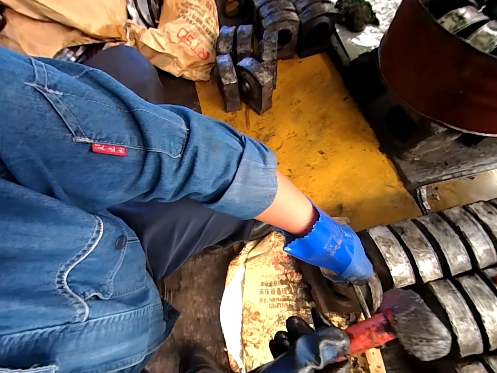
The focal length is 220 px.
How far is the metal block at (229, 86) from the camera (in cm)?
101.2
